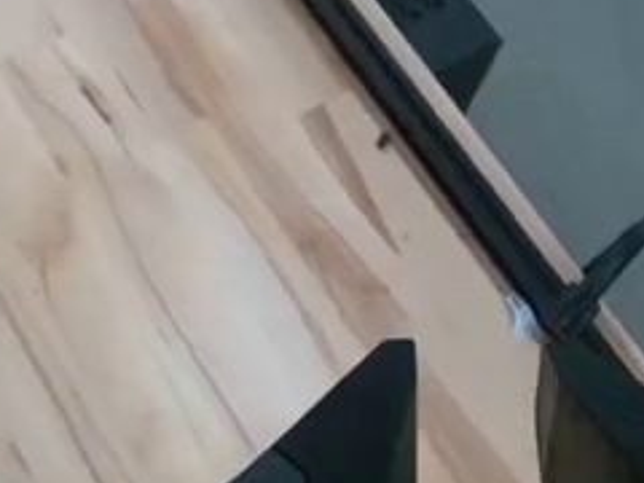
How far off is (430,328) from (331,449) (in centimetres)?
41.9

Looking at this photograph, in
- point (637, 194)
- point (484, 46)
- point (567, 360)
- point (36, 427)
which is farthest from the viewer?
point (637, 194)

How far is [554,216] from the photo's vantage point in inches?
60.20

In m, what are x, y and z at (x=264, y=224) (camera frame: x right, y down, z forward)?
(-0.031, -0.010, 0.499)

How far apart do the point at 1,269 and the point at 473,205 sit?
10.38 inches

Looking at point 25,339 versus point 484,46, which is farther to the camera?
point 484,46

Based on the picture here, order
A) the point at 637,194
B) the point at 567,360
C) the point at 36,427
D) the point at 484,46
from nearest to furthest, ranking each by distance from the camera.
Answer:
the point at 567,360
the point at 36,427
the point at 484,46
the point at 637,194

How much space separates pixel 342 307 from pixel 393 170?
9.3 centimetres

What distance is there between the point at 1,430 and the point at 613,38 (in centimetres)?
155.3

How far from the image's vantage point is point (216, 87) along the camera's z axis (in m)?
0.528

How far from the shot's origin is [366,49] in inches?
21.27

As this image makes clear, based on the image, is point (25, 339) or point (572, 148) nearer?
point (25, 339)

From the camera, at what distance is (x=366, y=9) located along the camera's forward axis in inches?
21.92

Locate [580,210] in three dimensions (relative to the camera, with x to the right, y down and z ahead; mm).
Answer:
(473, -56, 1541)

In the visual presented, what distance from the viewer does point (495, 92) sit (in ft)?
5.293

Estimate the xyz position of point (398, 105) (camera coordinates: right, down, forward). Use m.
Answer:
(0.048, -0.083, 0.529)

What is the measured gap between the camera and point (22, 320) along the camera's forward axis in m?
0.460

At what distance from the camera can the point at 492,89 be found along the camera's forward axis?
1615mm

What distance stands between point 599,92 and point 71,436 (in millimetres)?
1431

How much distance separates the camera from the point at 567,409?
0.292 feet

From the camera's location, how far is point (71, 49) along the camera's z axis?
527 mm

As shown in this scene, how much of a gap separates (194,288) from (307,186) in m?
0.090

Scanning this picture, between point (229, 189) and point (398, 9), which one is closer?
point (229, 189)
